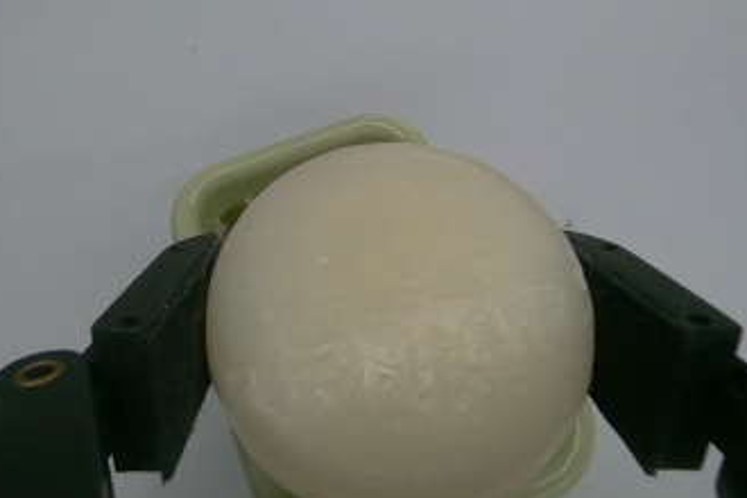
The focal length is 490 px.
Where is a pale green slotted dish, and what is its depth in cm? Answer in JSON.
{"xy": [222, 189], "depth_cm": 15.5}
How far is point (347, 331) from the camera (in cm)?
7.0
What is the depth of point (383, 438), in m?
0.065
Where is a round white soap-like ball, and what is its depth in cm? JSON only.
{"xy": [401, 320], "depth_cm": 7.0}
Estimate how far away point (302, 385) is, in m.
0.068
